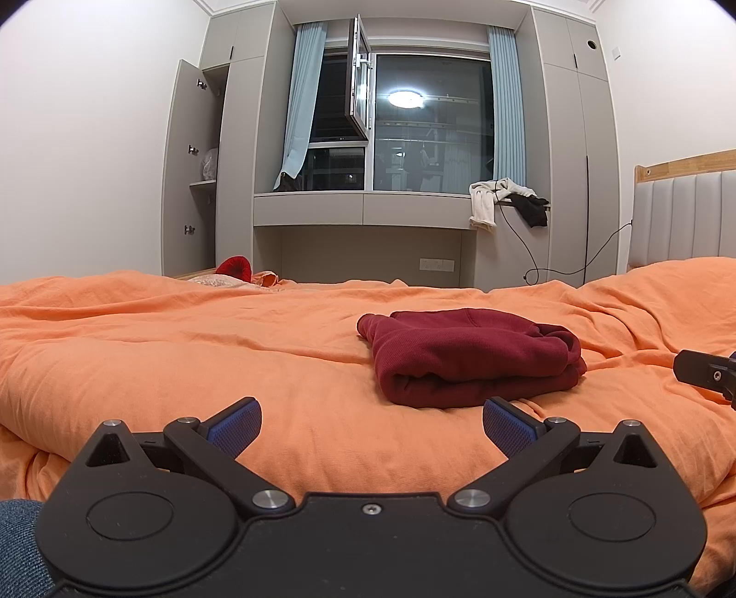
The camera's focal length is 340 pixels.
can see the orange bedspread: Yes.
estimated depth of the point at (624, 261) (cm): 173.2
